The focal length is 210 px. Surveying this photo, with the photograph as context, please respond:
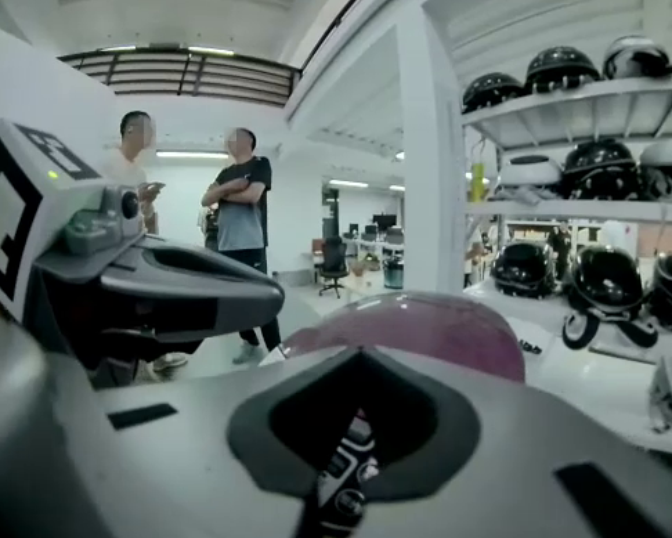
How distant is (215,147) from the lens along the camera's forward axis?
3011 mm

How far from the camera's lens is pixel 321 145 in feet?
10.644

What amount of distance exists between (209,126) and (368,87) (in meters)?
2.267

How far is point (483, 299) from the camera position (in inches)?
31.22

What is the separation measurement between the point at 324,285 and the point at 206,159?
3.294m

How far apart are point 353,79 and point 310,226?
3207 mm

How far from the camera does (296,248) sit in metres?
4.360

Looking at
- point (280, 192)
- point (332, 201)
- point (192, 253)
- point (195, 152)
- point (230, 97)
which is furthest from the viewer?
point (332, 201)

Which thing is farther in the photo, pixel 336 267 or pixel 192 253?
pixel 336 267

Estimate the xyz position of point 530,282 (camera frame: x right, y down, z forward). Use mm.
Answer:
(835, 87, 689)

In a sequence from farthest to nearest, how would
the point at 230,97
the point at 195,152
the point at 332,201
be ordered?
the point at 332,201
the point at 195,152
the point at 230,97

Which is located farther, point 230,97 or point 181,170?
point 181,170

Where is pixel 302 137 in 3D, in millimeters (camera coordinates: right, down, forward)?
(-534, -1866, 2666)

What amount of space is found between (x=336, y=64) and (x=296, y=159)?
2776 millimetres

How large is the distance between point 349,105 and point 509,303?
2656mm

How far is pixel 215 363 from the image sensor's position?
158.3cm

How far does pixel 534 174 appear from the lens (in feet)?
1.696

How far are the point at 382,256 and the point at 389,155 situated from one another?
9.454 feet

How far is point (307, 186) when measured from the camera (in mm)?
4179

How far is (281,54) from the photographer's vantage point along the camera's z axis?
328.6 centimetres

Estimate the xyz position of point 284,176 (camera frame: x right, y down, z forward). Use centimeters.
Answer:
(-107.0, -181.4, 390.2)

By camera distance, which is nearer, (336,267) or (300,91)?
(300,91)

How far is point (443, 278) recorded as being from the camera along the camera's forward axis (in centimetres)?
88.3
